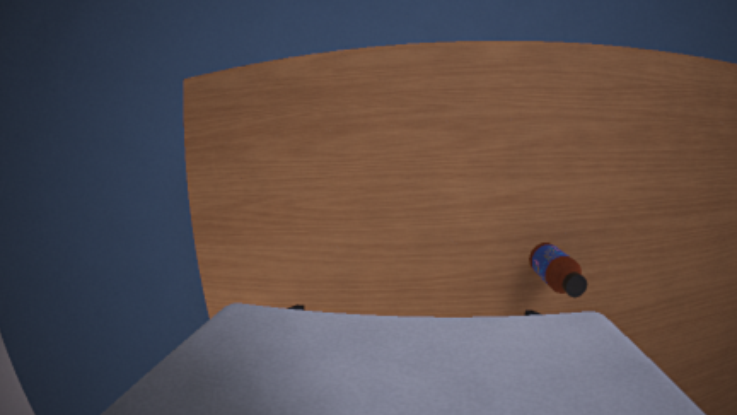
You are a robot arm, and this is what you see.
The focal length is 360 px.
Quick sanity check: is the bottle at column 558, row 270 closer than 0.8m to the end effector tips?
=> Yep
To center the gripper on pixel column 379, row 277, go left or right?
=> Left
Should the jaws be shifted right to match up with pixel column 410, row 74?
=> Nope
